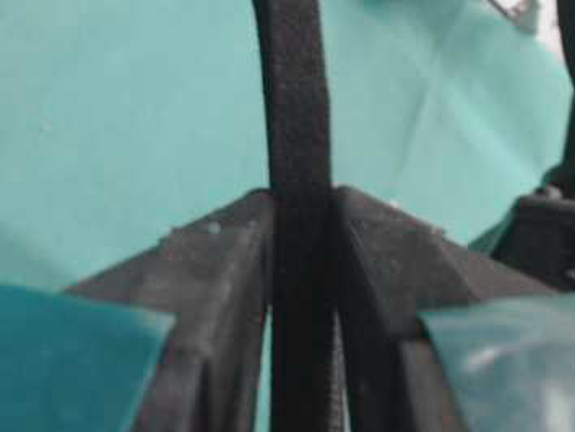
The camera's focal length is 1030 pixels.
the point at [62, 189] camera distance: 0.384 m
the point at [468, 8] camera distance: 0.675 m
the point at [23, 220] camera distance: 0.366 m
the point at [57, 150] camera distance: 0.391 m
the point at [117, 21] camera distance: 0.449 m
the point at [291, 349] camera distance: 0.151 m
